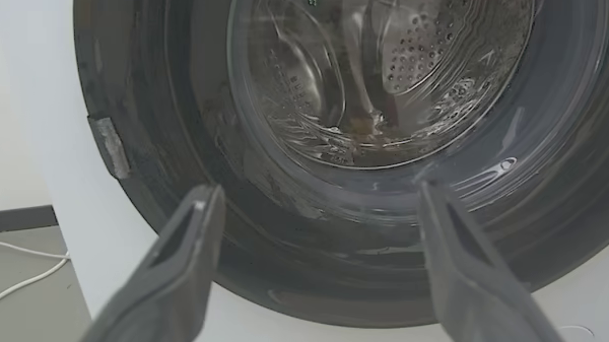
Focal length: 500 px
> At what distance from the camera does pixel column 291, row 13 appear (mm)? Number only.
405
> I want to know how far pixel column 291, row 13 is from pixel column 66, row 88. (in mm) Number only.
180
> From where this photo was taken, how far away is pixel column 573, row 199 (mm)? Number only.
440
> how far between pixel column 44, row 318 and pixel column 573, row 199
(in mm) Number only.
852
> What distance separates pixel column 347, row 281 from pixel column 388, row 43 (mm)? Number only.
221
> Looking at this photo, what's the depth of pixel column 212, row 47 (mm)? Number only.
367
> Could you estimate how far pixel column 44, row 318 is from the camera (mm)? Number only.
878
